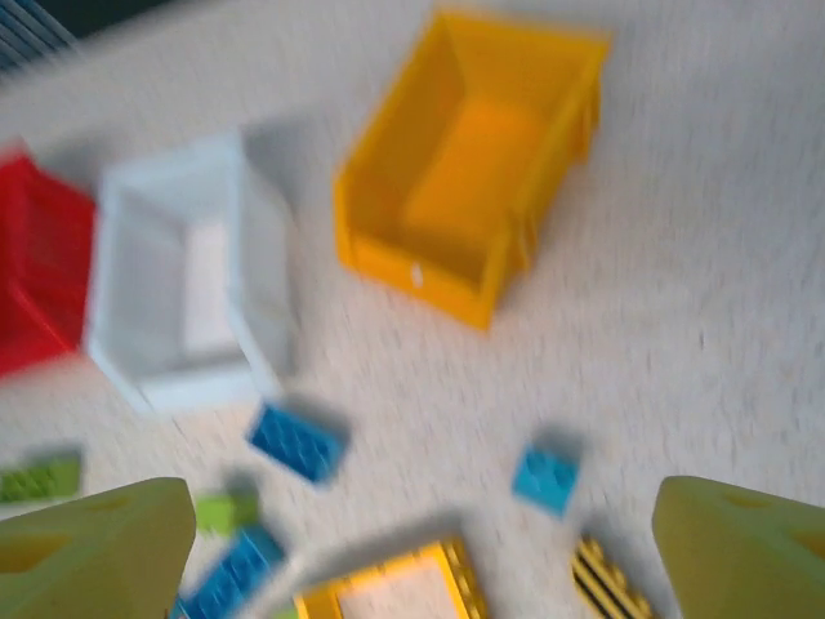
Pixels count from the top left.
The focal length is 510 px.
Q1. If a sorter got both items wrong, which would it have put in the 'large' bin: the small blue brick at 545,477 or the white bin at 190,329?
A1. the small blue brick

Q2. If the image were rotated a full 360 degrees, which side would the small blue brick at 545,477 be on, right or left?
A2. right

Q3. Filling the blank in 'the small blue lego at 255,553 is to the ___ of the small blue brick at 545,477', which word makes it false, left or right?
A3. right

